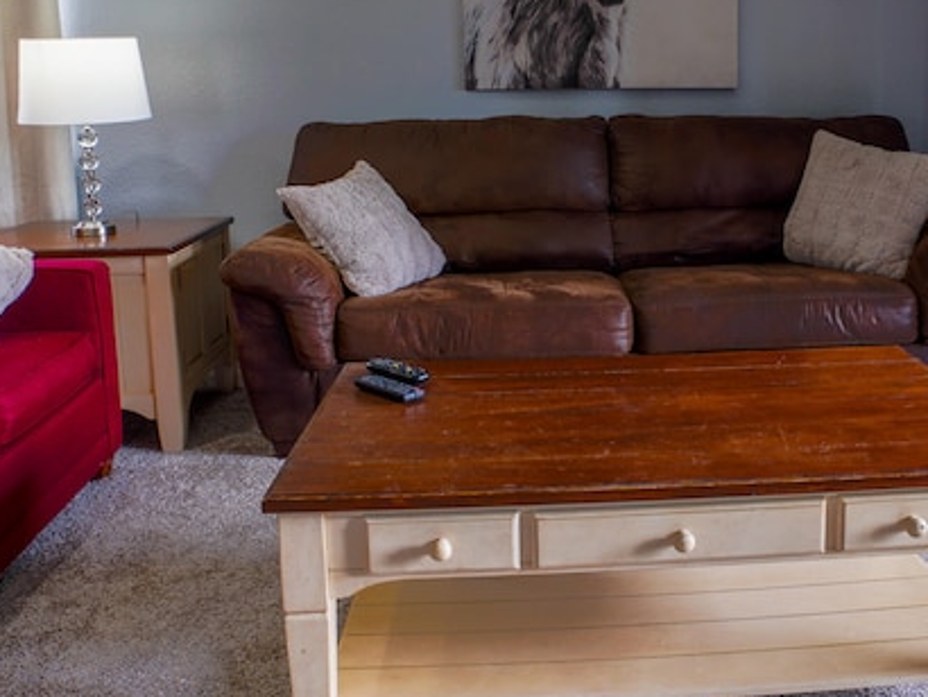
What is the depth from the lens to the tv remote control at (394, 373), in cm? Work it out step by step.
Edge pixels: (366, 362), (430, 378)
True size across the view ≈ 12.8 cm
Size in the image = √((430 - 366)² + (378 - 362)²) = 66 px
Focal length ≈ 1000 px
Distance from the camera = focal length · true size / size in the image = 1000 · 12.8 / 66 = 193.9 cm
